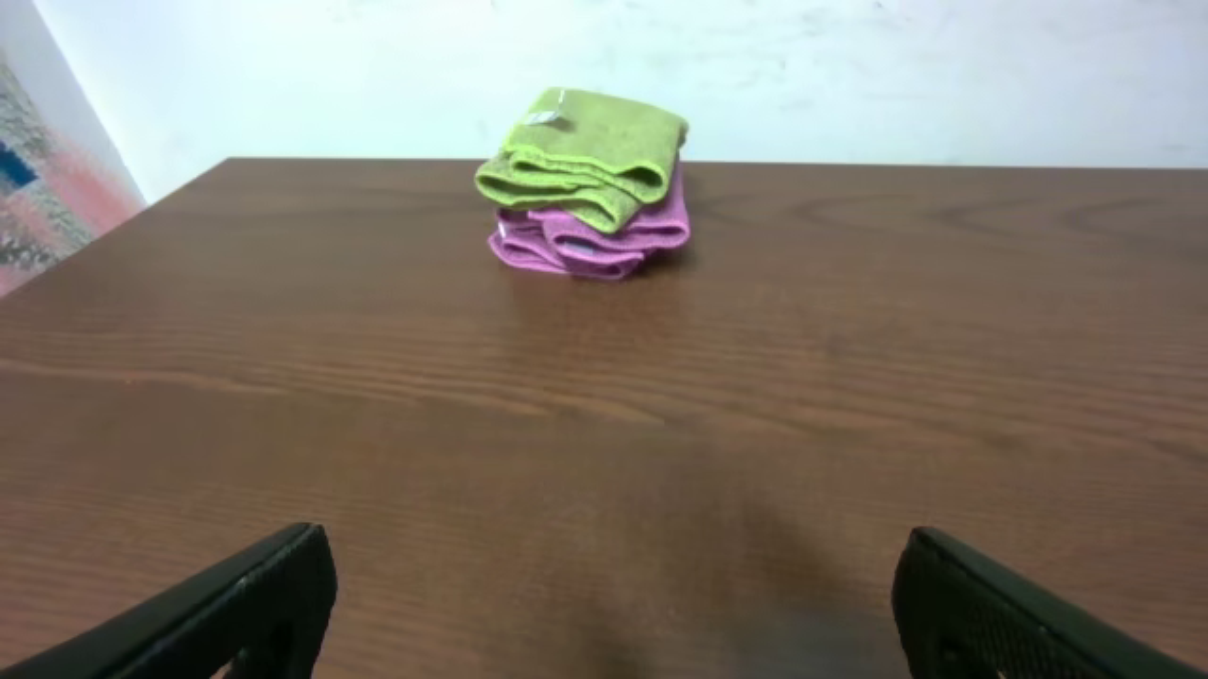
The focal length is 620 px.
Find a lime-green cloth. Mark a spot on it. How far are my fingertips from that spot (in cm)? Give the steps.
Where the fingertips would meet: pixel (603, 557), depth ≈ 9.5 cm
Lime-green cloth: pixel (586, 163), depth ≈ 38.8 cm
Forward = object depth - fingertip depth = 38.8 - 9.5 = 29.3 cm
Right of the fingertips ≈ -1.4 cm
Down from the fingertips ≈ -14.6 cm
Distance = √(forward² + right² + down²) = √(29.3² + (-1.4)² + (-14.6)²) = 32.8 cm
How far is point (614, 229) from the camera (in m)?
0.387
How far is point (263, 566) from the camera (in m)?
0.079
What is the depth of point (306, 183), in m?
0.608
